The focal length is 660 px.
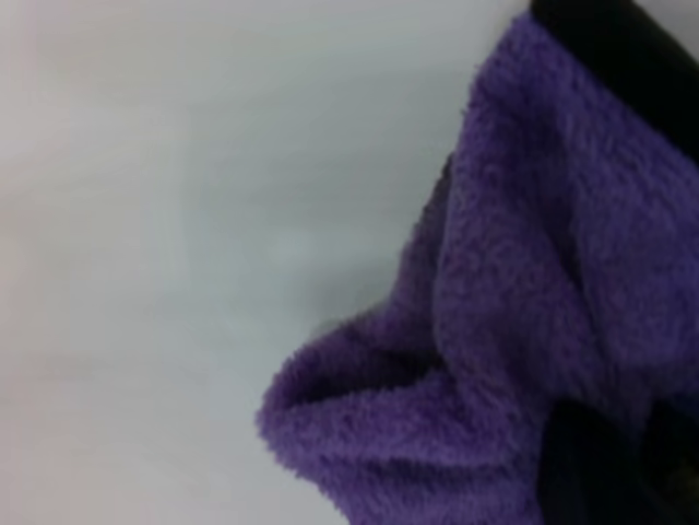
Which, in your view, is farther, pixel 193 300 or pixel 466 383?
pixel 193 300

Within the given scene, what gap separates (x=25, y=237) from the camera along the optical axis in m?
0.154

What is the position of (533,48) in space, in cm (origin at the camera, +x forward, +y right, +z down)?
(12.3, 3.5, -4.0)

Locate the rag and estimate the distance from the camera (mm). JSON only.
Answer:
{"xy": [523, 273], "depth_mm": 124}

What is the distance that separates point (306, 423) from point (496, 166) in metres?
0.060

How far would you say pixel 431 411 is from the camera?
0.124m

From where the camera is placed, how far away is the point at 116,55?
142 millimetres

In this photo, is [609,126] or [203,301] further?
[203,301]

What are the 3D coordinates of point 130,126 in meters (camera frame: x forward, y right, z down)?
(0.144, -0.046, -0.030)

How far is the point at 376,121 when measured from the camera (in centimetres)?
13.1

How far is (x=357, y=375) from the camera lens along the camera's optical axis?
0.434 ft

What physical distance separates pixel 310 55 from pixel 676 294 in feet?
0.270

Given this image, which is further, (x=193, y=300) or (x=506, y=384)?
(x=193, y=300)

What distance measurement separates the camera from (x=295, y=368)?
130 millimetres

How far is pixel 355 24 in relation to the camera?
0.129 meters

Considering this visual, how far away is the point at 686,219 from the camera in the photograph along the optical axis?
0.119 metres
